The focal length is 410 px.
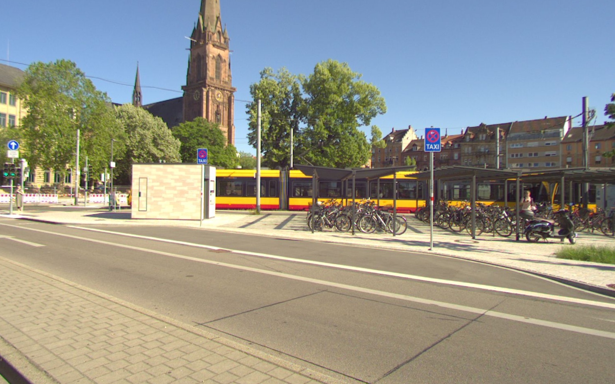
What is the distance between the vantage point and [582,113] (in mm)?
24847

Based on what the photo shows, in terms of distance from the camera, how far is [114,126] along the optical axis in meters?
61.6

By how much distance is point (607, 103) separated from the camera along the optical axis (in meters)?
11.1

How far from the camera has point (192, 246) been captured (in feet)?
37.8

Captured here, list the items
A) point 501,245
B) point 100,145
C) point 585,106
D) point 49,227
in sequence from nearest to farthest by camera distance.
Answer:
point 501,245
point 49,227
point 585,106
point 100,145

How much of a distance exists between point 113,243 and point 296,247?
5512 mm

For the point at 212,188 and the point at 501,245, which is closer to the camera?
the point at 501,245

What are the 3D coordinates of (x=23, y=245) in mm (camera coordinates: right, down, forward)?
(-7888, 1451, 10888)

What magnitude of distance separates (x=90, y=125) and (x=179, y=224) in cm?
5370

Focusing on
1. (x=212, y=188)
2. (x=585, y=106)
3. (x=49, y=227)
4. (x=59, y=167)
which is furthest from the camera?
(x=59, y=167)

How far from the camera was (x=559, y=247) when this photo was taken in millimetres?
13841

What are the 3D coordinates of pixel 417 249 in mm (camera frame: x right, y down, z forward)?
(2983, 1505, 11449)

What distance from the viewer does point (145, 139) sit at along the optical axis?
66623 millimetres

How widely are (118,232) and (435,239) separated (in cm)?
1164

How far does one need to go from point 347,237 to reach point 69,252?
29.0 feet

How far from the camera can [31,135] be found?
62.2 m

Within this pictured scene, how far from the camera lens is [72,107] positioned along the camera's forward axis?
57.1 metres

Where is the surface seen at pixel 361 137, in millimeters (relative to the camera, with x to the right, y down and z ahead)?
(7924, -7954, 61106)

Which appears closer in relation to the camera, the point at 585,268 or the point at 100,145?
the point at 585,268

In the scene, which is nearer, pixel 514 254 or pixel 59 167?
pixel 514 254

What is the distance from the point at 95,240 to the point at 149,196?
25.9ft

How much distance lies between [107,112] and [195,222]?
50053 millimetres

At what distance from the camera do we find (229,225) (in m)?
19.6
